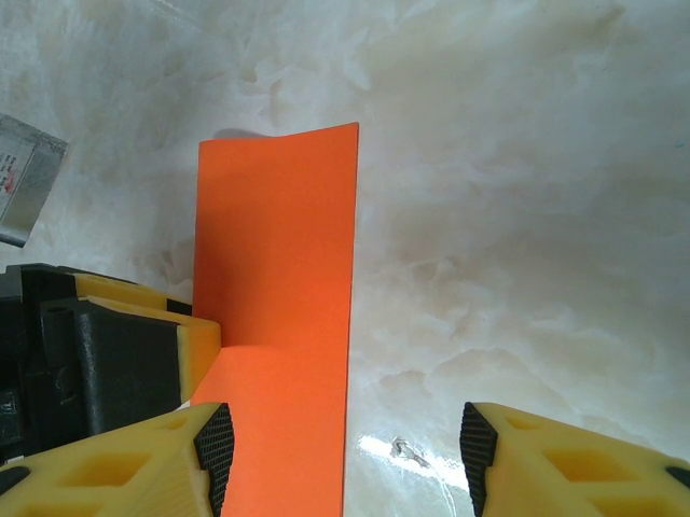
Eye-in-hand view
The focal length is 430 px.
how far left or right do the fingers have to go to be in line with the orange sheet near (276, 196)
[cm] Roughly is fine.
left by 3 cm
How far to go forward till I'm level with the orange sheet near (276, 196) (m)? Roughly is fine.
about 0.13 m
